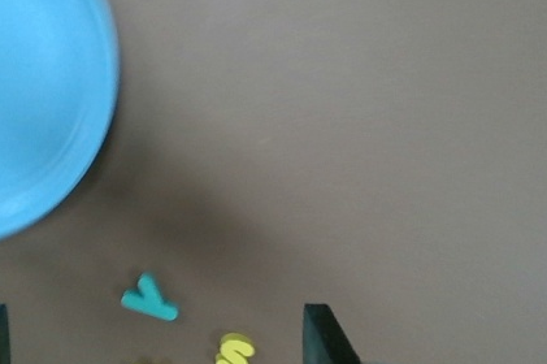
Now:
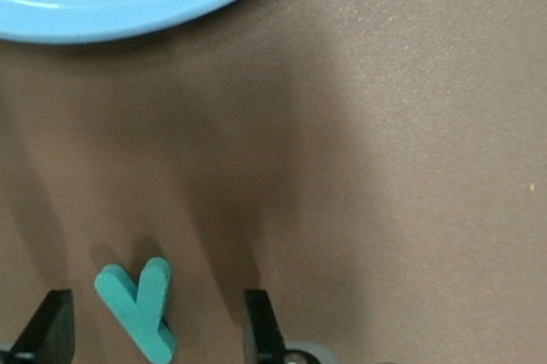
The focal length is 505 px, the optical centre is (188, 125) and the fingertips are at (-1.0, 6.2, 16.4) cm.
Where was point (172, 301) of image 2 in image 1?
[164, 287]
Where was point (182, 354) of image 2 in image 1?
[184, 309]
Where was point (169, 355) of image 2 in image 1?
[176, 312]
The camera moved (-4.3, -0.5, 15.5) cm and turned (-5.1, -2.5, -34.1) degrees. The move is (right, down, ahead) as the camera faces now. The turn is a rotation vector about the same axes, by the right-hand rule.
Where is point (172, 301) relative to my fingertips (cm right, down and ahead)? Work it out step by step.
Same point in image 1: (164, 287)
Lens distortion: small
Corrected for the turn = (164, 287) rotated by (5.1, 2.5, 34.1) degrees = (113, 207)
Disparity in y = 207 - 301 = -94 px
Pixels from centre = 207 - 125 = 82 px
Depth = (focal length × move down - pixels from centre × move ahead) / disparity = (505 × (-0.5) - 82 × 15.5) / (-94) = (-252.5 - 1271) / (-94) = -1523.5 / (-94) = 16.2 cm
Right of the camera = (x - centre x) × depth / focal length = (172 - 188) × 16.2 / 505 = -0.5 cm
Down from the camera = (y - centre y) × depth / focal length = (301 - 125) × 16.2 / 505 = 5.6 cm
Offset = (right, down, depth) - fingertips = (-0.5, 5.6, 16.2) - (-1.0, 6.2, 16.4) = (0.5, -0.6, -0.2) cm
Between the fingers? yes
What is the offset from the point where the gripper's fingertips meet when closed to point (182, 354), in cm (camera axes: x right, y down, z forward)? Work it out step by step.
Same point in image 1: (184, 309)
Lens distortion: small
Corrected for the turn = (184, 309) rotated by (5.1, 2.5, 34.1) degrees = (118, 235)
Disparity in y = 235 - 354 = -119 px
Pixels from centre = 235 - 125 = 110 px
Depth = (focal length × move down - pixels from centre × move ahead) / disparity = (505 × (-0.5) - 110 × 15.5) / (-119) = (-252.5 - 1705) / (-119) = -1957.5 / (-119) = 16.4 cm
Right of the camera = (x - centre x) × depth / focal length = (182 - 188) × 16.4 / 505 = -0.2 cm
Down from the camera = (y - centre y) × depth / focal length = (354 - 125) × 16.4 / 505 = 7.4 cm
Offset = (right, down, depth) - fingertips = (-0.2, 7.4, 16.4) - (-1.0, 6.2, 16.4) = (0.8, 1.2, 0.0) cm
Between the fingers? maybe
